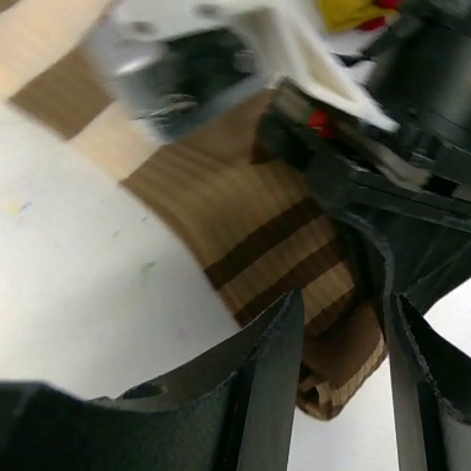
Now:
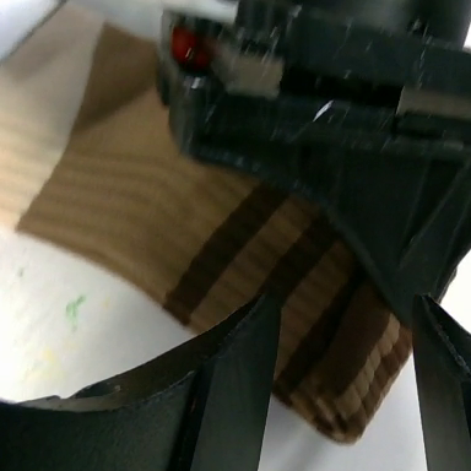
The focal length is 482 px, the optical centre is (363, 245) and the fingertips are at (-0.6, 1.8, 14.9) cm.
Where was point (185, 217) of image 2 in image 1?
[242, 211]
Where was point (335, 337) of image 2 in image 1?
[329, 332]
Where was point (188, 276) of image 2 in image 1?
[231, 255]
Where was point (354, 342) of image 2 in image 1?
[353, 348]
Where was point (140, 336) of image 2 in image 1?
[185, 295]
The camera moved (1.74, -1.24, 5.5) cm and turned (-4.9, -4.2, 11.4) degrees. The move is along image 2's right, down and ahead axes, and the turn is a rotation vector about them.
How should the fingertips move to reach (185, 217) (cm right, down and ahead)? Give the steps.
In image 1: (242, 211)
Lens distortion: small
With the camera's turn undone = (242, 211) rotated by (4.9, 4.2, -11.4) degrees = (270, 191)
Parallax in x = 270 - 185 = 85 px
Pixels from centre = 270 - 363 = -93 px
Depth = (focal length * move right - pixels from centre * move ahead) / parallax = (482 * 1.74 - (-93) * 5.5) / 85 = (838.68 - (-511.5)) / 85 = 1350.18 / 85 = 15.9 cm
Right of the camera = (x - centre x) * depth / focal length = (185 - 363) * 15.9 / 482 = -5.9 cm
Down from the camera = (y - centre y) * depth / focal length = (217 - 245) * 15.9 / 482 = -0.9 cm
Offset = (right, down, depth) - fingertips = (-5.9, -0.9, 15.9) - (-0.6, 1.8, 14.9) = (-5.3, -2.7, 1.0) cm
Would closing now pinch that exact spot? no
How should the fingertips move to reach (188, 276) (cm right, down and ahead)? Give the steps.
In image 1: (231, 255)
Lens distortion: small
With the camera's turn undone = (231, 255) rotated by (4.9, 4.2, -11.4) degrees = (269, 236)
Parallax in x = 269 - 188 = 81 px
Pixels from centre = 269 - 363 = -94 px
Depth = (focal length * move right - pixels from centre * move ahead) / parallax = (482 * 1.74 - (-94) * 5.5) / 81 = (838.68 - (-517)) / 81 = 1355.68 / 81 = 16.7 cm
Right of the camera = (x - centre x) * depth / focal length = (188 - 363) * 16.7 / 482 = -6.1 cm
Down from the camera = (y - centre y) * depth / focal length = (276 - 245) * 16.7 / 482 = 1.1 cm
Offset = (right, down, depth) - fingertips = (-6.1, 1.1, 16.7) - (-0.6, 1.8, 14.9) = (-5.5, -0.7, 1.8) cm
Would closing now pinch that exact spot? no
